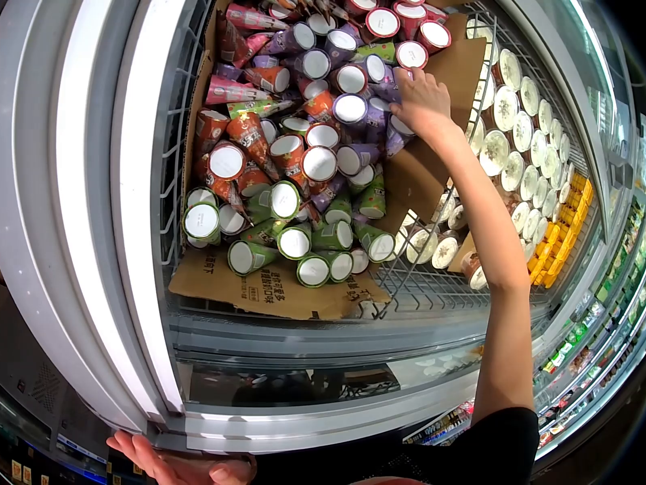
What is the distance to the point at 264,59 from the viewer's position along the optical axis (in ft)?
1.292

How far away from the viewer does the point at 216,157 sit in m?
0.338

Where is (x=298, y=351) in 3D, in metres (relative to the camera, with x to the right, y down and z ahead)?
(-0.038, 0.178, 0.378)

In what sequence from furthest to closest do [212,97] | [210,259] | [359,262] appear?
[359,262], [210,259], [212,97]

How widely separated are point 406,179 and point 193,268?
1.353 ft

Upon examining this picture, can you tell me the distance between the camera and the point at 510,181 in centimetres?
46.3

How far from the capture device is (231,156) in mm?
344

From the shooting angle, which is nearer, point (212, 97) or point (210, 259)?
point (212, 97)

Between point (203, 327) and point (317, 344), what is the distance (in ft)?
0.616

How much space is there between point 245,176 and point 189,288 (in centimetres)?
20.2

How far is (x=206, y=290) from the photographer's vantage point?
1.098 feet

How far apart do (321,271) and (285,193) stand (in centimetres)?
15.2

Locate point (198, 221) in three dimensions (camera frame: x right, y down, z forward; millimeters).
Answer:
(-183, -31, 334)

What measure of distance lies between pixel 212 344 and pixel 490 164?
62.5cm

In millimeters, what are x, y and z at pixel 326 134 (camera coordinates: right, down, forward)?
(8, -187, 405)

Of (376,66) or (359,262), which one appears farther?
(359,262)

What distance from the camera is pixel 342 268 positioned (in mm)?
466

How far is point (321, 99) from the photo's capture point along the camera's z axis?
375 millimetres

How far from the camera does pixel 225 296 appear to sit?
13.47 inches

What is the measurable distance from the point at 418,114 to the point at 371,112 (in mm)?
171

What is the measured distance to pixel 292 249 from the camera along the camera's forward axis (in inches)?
17.22

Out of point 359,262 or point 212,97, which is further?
point 359,262

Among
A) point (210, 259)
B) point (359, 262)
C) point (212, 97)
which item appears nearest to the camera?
point (212, 97)
